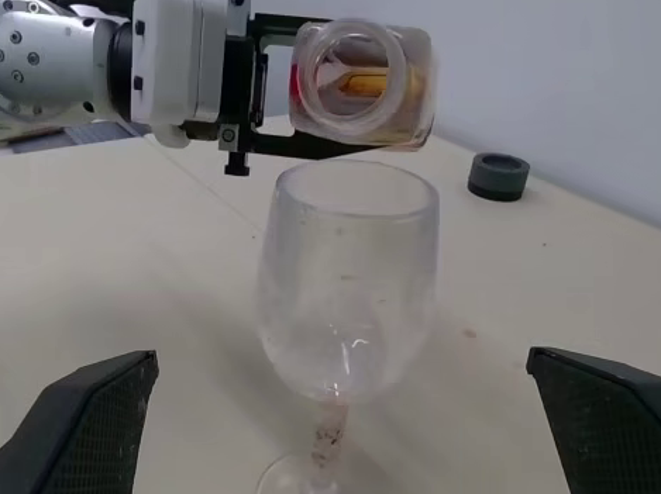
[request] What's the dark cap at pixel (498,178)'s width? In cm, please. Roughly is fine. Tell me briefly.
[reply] That'd be about 6cm.
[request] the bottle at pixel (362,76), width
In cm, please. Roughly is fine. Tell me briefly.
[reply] I'd say 6cm.
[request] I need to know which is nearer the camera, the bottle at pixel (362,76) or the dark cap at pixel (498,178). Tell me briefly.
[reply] Pretty sure it's the bottle.
